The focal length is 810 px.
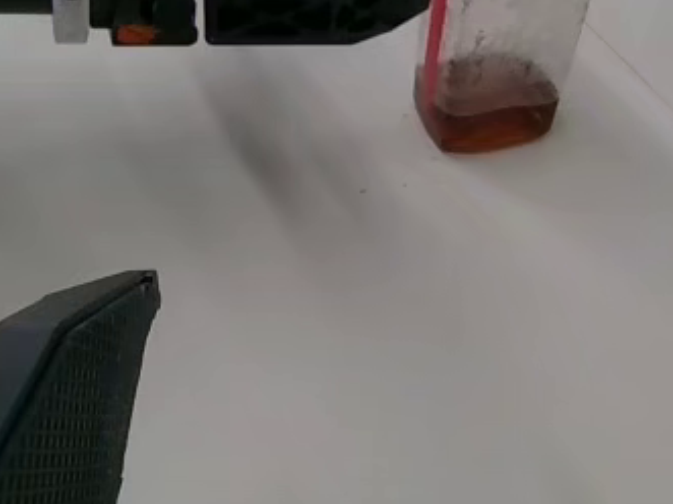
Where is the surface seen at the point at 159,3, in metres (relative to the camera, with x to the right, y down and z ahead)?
(-0.057, -0.081, 0.258)

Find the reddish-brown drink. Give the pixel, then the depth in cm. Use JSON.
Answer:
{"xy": [482, 110], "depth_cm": 34.0}

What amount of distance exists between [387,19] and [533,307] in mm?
120

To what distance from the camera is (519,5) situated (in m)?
0.31

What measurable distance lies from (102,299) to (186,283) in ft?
0.70

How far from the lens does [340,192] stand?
1.095 ft

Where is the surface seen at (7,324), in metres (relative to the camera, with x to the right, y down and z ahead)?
(-0.033, 0.007, 0.080)

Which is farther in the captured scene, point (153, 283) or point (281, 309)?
point (281, 309)

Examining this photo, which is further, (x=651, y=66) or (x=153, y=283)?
(x=651, y=66)

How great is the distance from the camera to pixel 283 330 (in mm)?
290

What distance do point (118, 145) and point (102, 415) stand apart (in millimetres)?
278

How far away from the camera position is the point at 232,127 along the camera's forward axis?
35.5 cm

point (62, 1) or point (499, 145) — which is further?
point (499, 145)

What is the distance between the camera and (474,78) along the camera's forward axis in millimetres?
329

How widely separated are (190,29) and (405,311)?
0.414 ft

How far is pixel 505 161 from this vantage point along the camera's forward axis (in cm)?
34.8

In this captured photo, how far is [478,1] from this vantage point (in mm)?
302

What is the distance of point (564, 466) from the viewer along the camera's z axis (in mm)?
257
